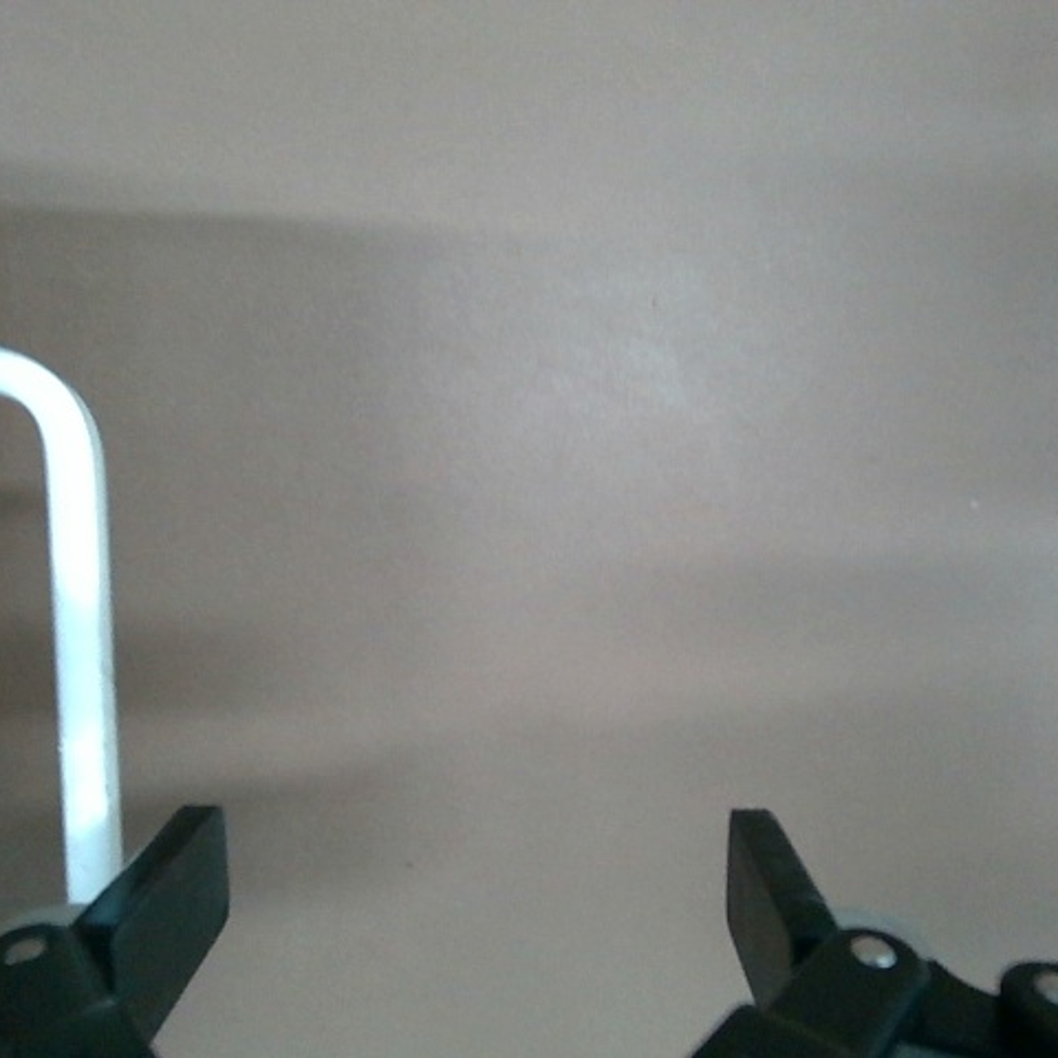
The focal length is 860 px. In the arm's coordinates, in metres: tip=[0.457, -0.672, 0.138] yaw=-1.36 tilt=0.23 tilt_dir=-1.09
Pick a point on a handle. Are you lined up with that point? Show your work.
Handle: at (73, 598)
Where the gripper would land: (411, 701)
Gap right in the image ≈ -0.069 m
Gap up in the image ≈ 0.054 m
Image right, in the arm's axes = (cos(yaw), sin(yaw)) = (cos(-1.36), sin(-1.36)) = (0.209, -0.978)
Image up, in the arm's axes = (-sin(yaw), cos(yaw)) = (0.978, 0.209)
Move = gap right × image right + gap up × image up = -0.069 × (0.209, -0.978) + 0.054 × (0.978, 0.209) = (0.038, 0.079) m
Target = tip + move = (0.457, -0.672) + (0.038, 0.079) = (0.495, -0.593) m
Length of the move = √(0.038² + 0.079²) = 0.088 m
Lined up (within 0.02 m)? 0.088 ≥ 0.02, so no
